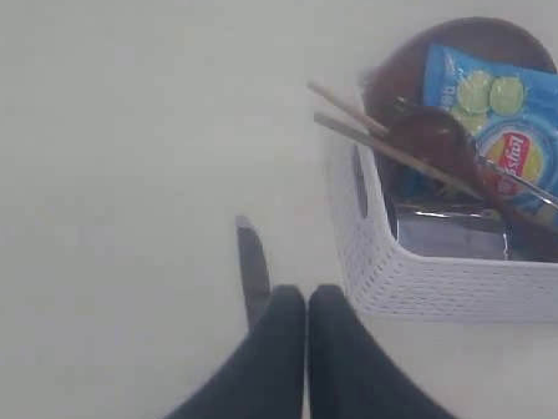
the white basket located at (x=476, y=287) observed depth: 34.7 cm
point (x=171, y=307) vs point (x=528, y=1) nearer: Point (x=171, y=307)
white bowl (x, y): No white bowl visible
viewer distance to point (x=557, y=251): 38.9 cm
